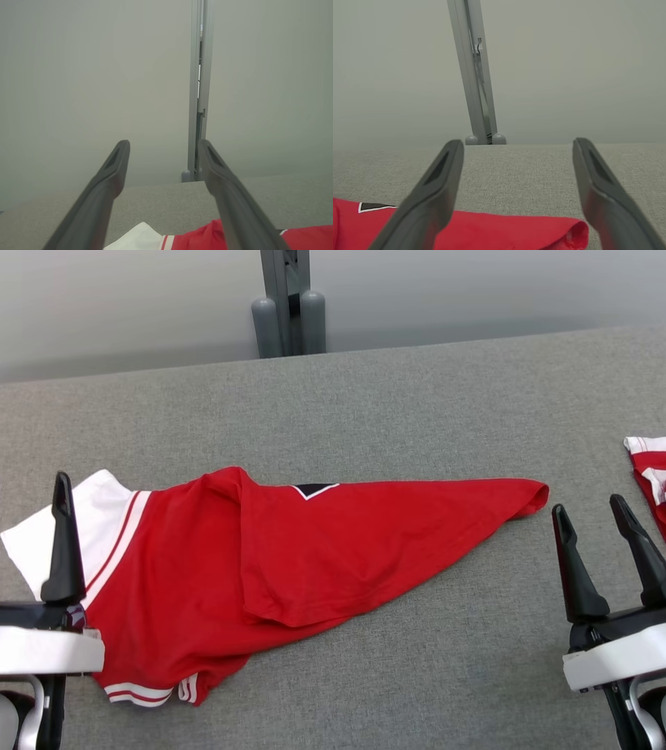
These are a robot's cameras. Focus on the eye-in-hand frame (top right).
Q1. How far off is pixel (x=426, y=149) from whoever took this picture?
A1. 0.494 metres

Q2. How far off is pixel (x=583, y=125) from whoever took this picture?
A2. 0.709 metres

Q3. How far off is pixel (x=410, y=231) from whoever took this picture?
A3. 0.070 metres

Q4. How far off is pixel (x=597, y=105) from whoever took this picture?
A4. 0.674 metres

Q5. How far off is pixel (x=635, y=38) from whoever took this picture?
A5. 0.586 metres

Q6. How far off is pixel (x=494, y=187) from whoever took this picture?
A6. 0.344 metres

